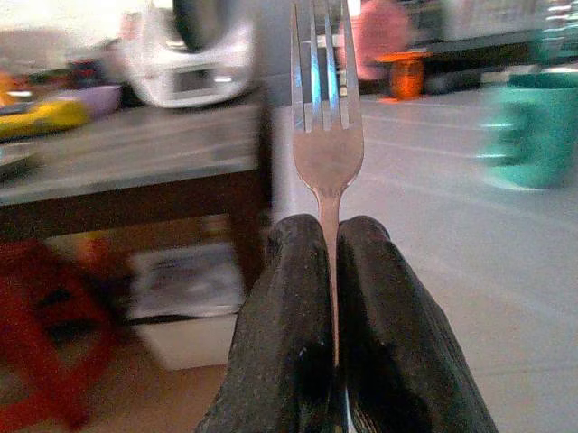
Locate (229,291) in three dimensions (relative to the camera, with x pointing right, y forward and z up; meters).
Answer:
(-0.158, 0.953, -0.215)

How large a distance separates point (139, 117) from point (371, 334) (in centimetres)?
90.9

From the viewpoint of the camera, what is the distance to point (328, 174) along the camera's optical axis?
11.6 centimetres

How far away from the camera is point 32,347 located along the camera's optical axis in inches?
34.12

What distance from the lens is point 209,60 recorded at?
0.865 meters

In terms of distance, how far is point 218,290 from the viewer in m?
0.956

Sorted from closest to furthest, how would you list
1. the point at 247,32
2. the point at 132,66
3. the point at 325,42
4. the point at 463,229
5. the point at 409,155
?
the point at 325,42 < the point at 463,229 < the point at 409,155 < the point at 247,32 < the point at 132,66

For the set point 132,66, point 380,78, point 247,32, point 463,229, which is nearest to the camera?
point 463,229

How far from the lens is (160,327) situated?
97.5 centimetres

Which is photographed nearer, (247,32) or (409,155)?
(409,155)

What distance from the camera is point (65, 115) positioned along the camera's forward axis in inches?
33.23

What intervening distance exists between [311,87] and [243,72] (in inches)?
30.75

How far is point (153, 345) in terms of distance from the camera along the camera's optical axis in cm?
101.6

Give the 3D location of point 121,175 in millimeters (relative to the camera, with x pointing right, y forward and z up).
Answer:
(-245, 529, 49)

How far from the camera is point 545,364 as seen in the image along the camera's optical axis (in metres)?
0.183

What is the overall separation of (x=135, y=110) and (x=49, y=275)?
0.473m

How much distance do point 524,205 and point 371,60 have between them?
1.670 feet

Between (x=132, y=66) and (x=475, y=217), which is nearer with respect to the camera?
(x=475, y=217)

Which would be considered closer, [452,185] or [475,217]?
[475,217]

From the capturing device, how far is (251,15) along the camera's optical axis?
2.882 feet

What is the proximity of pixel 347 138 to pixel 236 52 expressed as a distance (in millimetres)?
832

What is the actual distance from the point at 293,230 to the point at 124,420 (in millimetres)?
1101

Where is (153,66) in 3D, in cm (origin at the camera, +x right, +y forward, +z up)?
(-32.6, 87.3, 34.1)
